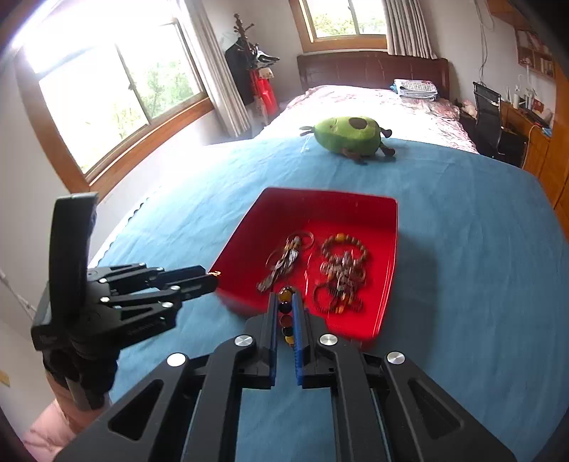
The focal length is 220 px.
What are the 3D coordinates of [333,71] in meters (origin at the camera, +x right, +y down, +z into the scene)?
(0.576, -1.995, 1.938)

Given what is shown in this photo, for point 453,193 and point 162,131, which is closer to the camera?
point 453,193

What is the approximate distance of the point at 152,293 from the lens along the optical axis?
0.143 m

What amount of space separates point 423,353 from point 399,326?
0.178 feet

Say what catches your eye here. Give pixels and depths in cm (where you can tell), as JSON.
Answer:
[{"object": "multicoloured bead bracelet", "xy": [285, 309]}, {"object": "tray", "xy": [389, 249]}, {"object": "bed", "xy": [373, 103], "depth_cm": 162.4}]

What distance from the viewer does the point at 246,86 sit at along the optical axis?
1865 mm

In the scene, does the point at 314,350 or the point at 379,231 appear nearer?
the point at 314,350

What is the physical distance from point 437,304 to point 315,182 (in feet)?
1.206

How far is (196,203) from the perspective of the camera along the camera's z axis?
0.575 meters

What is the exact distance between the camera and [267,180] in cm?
54.9

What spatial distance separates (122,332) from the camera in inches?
3.86

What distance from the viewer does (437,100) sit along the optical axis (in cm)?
142.7

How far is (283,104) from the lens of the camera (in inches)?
90.03

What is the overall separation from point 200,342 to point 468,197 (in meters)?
0.610

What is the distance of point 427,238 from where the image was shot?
32.4 cm

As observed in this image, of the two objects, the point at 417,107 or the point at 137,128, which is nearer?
the point at 137,128

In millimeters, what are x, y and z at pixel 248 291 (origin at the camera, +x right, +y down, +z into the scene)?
(-59, 82, 351)

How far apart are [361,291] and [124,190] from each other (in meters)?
1.529
